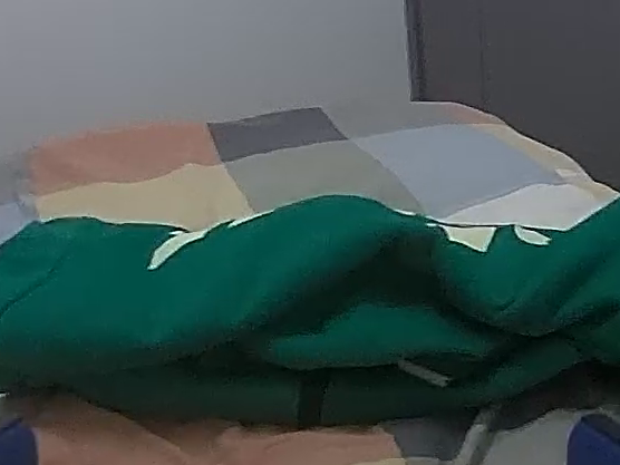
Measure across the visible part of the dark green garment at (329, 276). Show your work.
Actual size ~ 13.9 cm
Edges: (324, 196), (339, 423)
Apparent size = sqrt((339 - 324)**2 + (423 - 196)**2) = 227 px
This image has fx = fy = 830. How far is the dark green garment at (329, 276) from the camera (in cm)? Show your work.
Distance = focal length * actual size / apparent size = 830 * 13.9 / 227 = 50.8 cm
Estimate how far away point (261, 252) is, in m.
0.502
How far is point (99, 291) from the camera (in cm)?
53.5
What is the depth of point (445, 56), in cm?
209.8
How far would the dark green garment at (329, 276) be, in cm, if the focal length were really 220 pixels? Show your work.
Distance = focal length * actual size / apparent size = 220 * 13.9 / 227 = 13.5 cm
